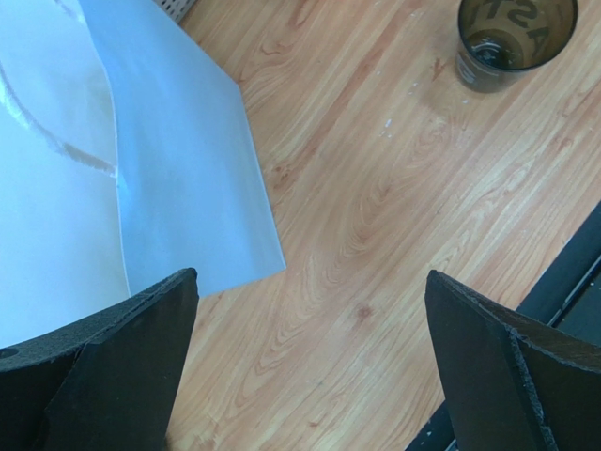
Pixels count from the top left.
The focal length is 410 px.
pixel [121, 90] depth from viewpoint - 7.5 inches
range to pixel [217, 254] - 10.7 inches
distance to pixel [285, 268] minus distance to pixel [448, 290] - 12.5 inches
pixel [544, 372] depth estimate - 2.8 inches
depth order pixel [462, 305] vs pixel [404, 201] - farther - pixel [404, 201]
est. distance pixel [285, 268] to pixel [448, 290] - 12.7 inches
